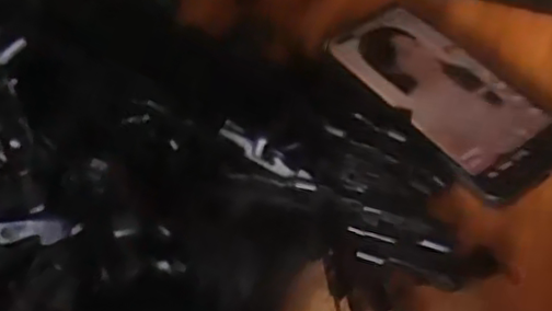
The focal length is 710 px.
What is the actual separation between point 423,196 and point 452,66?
109 mm

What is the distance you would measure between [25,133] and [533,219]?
0.27 meters

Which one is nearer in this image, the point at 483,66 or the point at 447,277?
the point at 447,277

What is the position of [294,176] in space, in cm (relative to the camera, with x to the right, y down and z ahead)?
(0.9, 1.1, 35.3)

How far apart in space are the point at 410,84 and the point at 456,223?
0.10 meters

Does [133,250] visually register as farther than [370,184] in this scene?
No

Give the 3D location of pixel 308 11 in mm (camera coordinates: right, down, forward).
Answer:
(24, -105, 515)

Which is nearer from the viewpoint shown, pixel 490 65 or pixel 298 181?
pixel 298 181

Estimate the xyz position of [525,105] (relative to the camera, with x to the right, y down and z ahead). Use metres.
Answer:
(0.152, -0.030, 0.427)

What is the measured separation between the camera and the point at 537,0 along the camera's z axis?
836 mm

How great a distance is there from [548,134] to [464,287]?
4.43 inches

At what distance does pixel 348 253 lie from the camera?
1.206 ft

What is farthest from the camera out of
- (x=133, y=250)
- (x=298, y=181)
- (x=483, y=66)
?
(x=483, y=66)

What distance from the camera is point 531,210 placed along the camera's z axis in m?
0.39

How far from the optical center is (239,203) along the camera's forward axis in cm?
35.5

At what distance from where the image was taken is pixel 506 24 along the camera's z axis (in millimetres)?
482

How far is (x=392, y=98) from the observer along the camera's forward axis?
1.425 ft

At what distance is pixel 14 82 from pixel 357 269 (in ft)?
0.62

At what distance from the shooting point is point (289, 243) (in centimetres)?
36.3

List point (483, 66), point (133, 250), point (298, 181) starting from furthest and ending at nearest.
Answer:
point (483, 66) → point (298, 181) → point (133, 250)

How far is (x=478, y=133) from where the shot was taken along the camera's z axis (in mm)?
412

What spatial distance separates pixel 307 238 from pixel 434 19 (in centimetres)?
20.8

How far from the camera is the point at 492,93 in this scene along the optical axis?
43.4 centimetres
